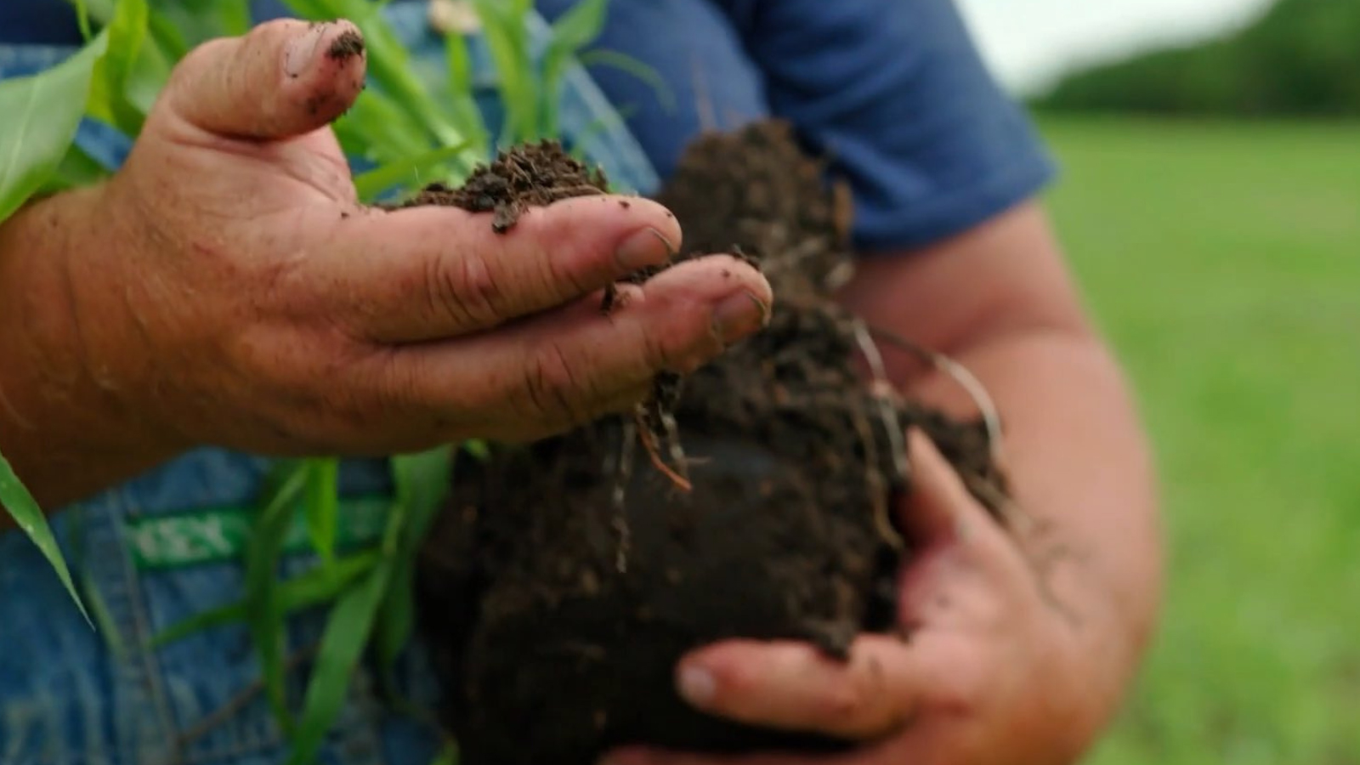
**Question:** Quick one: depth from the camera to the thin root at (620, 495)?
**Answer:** 68 centimetres or so.

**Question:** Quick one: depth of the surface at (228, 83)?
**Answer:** 55 centimetres or so.

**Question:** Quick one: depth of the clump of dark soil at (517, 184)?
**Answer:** 55 centimetres or so.

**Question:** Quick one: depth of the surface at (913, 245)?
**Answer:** 88 centimetres or so.

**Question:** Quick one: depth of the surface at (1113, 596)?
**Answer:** 85 centimetres or so.

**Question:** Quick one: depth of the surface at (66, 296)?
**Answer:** 59 centimetres or so.

